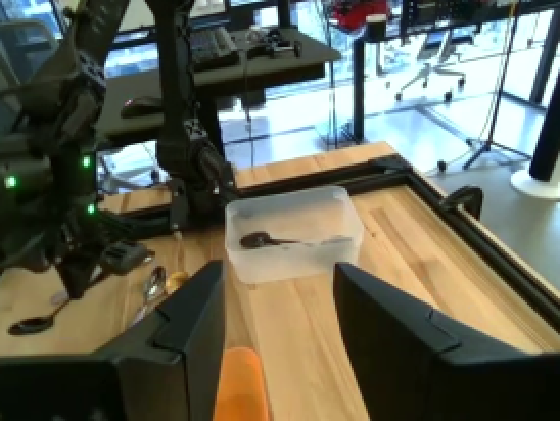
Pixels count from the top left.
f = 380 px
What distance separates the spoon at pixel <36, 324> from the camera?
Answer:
That's 0.50 m.
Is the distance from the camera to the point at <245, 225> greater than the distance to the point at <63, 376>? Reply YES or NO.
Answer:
YES
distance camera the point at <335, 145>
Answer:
I'd say 2.73 m.
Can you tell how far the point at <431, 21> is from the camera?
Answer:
The point at <431, 21> sits about 2.10 m away.
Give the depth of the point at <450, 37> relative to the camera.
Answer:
Somewhere near 3.14 m.
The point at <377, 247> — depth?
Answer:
Somewhere near 0.57 m.
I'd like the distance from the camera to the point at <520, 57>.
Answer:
Looks like 3.63 m.
